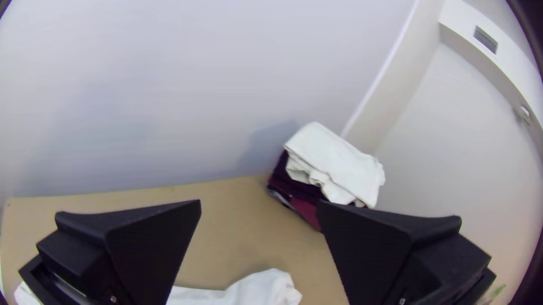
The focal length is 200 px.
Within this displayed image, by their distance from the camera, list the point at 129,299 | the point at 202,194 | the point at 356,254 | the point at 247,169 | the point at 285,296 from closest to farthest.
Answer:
the point at 129,299, the point at 356,254, the point at 285,296, the point at 202,194, the point at 247,169

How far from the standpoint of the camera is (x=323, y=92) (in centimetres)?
67.2

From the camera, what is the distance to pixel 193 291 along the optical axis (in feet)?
1.037

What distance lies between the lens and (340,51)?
56.2 cm

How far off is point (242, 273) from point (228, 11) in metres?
0.581

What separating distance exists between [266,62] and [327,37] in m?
0.226

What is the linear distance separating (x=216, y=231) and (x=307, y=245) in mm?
263

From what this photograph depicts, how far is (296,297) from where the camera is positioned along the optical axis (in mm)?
375

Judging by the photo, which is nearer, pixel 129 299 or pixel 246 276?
pixel 129 299

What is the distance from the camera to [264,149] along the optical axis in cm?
72.2

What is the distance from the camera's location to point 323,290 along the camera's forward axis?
1.342 feet

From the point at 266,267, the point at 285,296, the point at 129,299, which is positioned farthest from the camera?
the point at 266,267

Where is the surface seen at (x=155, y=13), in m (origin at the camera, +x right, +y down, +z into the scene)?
(-0.192, -0.270, 0.255)

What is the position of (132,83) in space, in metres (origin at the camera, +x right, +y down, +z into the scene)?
(-0.266, -0.153, 0.330)

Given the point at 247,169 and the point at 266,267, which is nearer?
the point at 266,267

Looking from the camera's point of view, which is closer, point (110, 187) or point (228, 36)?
point (228, 36)

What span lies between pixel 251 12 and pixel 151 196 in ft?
1.693

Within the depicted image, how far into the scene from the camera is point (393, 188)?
4.908ft

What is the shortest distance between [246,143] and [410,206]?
5.416 ft

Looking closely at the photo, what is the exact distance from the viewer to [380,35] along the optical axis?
0.586 metres

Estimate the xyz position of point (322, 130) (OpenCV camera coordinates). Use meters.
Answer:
(0.205, -0.081, 0.591)

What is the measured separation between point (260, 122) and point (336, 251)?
55.9 centimetres

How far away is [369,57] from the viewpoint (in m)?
0.654
